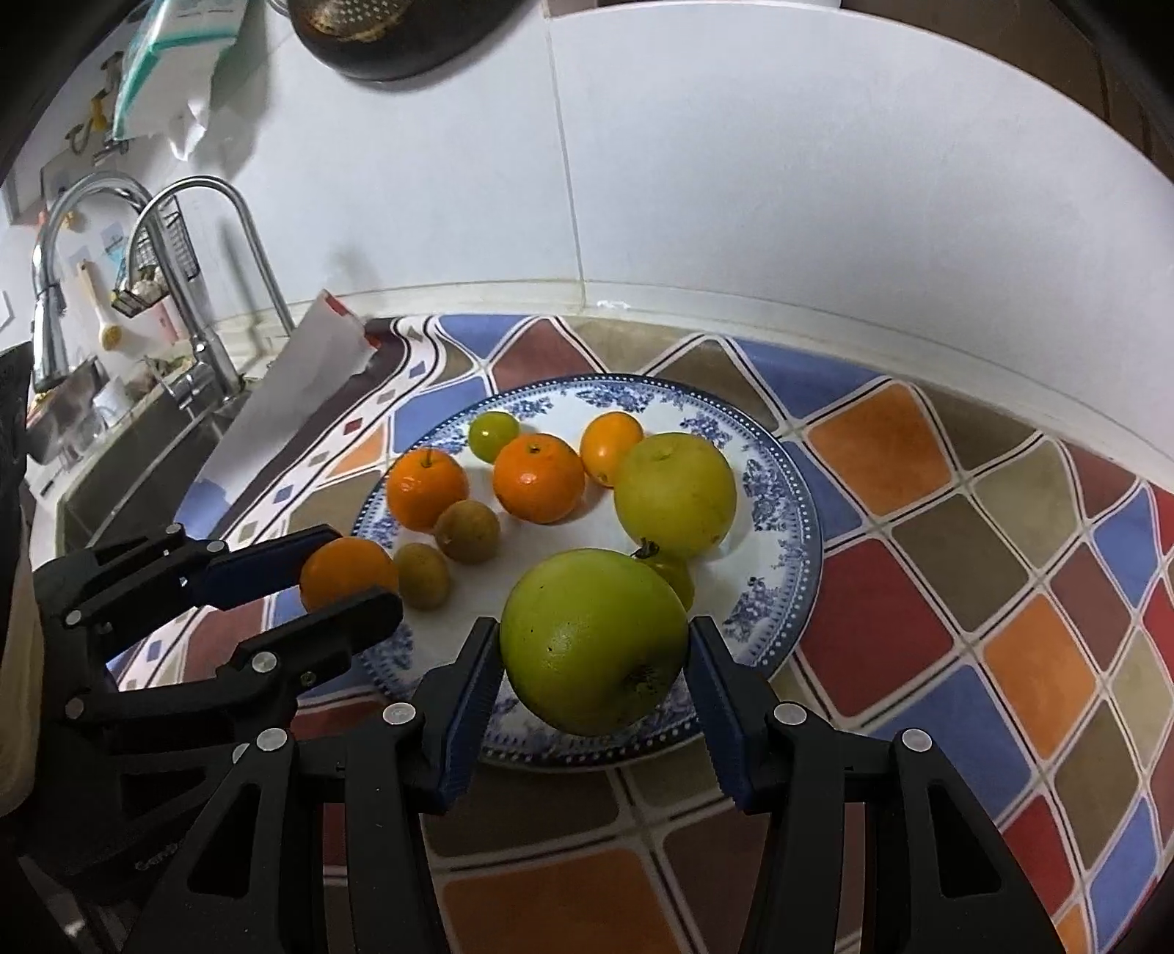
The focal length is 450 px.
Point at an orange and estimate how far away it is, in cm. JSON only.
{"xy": [540, 478], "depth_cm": 19.2}
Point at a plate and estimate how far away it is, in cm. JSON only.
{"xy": [756, 584], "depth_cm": 16.7}
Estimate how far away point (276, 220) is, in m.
0.32
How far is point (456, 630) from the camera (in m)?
0.17
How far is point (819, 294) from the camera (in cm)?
21.3
